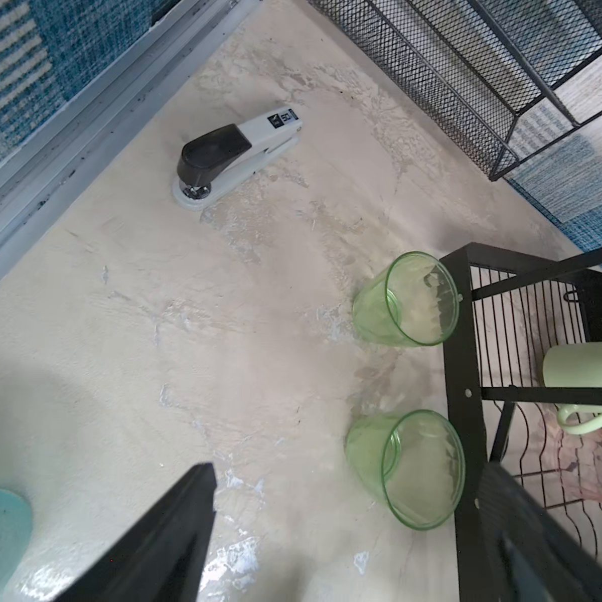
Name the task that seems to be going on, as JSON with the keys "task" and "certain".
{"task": "picking up or tidying items on the table", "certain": false}

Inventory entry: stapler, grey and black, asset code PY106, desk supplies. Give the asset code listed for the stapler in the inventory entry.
The stapler's asset code is PY106.

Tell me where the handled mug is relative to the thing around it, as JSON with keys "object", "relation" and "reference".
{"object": "mug", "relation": "in", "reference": "black wire rack"}

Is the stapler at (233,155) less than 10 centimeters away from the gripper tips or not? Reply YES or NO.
NO

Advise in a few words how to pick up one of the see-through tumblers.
Grip gently, keep upright.

